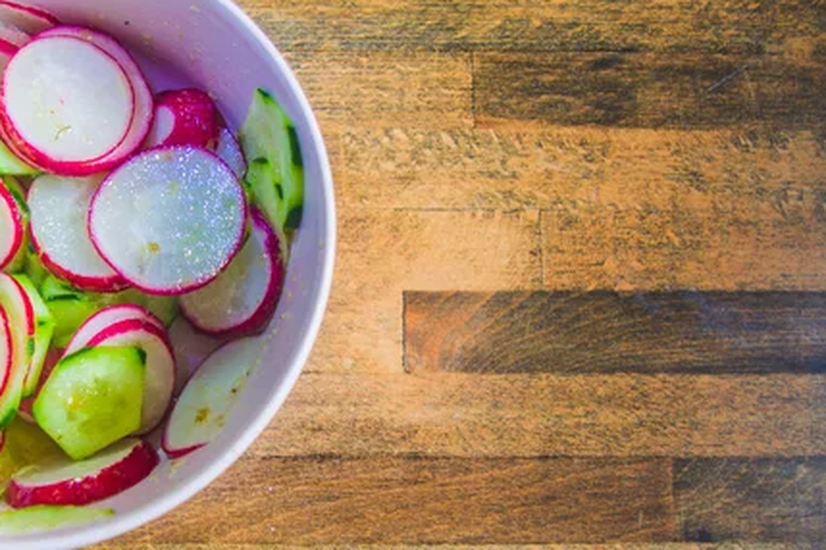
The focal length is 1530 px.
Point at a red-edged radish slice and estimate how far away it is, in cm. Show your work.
Position in the image: (168, 220)
Opposite edges: (97, 249), (243, 189)
Apparent size = sqrt((243 - 97)^2 + (249 - 189)^2) = 158 px
Physical size: about 3.6 cm
Depth = focal length * physical size / apparent size = 1530 * 3.6 / 158 = 34.9 cm
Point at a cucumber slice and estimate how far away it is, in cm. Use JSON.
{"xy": [33, 520], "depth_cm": 33.5}
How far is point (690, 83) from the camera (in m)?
0.395
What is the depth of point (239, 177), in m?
0.358
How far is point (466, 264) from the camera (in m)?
0.386
